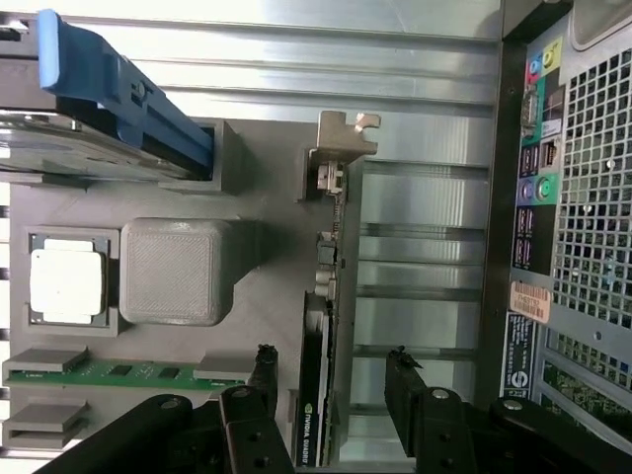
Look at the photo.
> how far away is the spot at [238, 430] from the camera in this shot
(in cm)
Roughly 8.4 cm.
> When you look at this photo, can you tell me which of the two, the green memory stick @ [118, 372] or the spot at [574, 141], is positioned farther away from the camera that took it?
The green memory stick @ [118, 372] is the farther one.
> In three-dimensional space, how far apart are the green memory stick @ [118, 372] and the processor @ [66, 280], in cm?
It's about 6.2 cm.
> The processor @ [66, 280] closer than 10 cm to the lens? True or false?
False
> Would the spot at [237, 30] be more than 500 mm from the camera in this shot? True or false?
False
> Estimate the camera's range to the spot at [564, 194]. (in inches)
Around 7.5 in.
